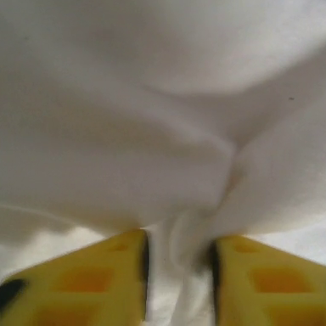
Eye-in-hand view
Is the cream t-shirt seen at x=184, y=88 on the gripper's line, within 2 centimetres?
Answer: No
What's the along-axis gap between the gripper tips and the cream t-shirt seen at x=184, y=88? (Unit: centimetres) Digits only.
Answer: 2.3
